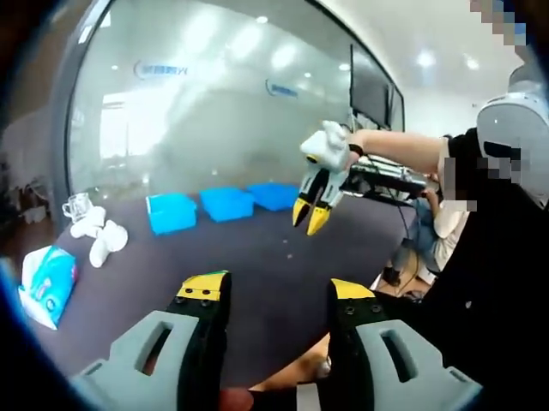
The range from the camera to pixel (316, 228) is three hundred twenty-seven millimetres.
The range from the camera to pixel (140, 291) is one hundred seventy-four millimetres.
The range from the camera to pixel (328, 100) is one thousand one hundred fifty-three millimetres.
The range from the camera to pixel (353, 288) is eighty-six millimetres.
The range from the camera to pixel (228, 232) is three hundred ninety millimetres.
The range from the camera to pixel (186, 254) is two hundred eighty-eight millimetres.
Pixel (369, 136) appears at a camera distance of three hundred twenty-three millimetres.
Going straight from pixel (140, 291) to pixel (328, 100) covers one thousand four hundred two millimetres.
